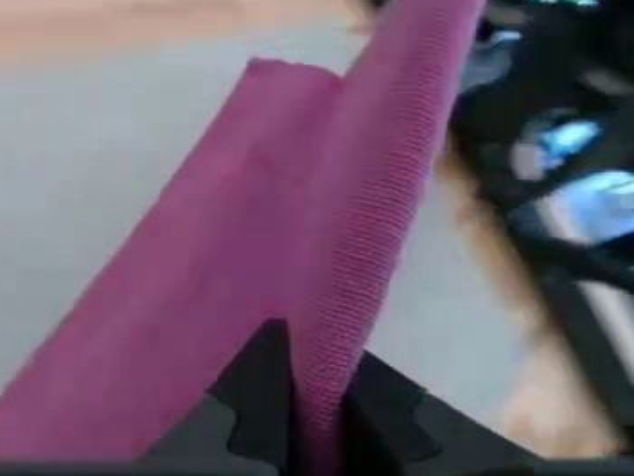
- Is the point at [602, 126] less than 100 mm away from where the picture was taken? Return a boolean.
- False
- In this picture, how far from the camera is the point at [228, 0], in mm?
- It's roughly 470 mm from the lens.
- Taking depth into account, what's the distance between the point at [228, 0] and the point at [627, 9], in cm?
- My estimate is 30.3 cm.
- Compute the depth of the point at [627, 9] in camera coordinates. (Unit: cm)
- I'd say 26.8 cm.
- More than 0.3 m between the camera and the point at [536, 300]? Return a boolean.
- True
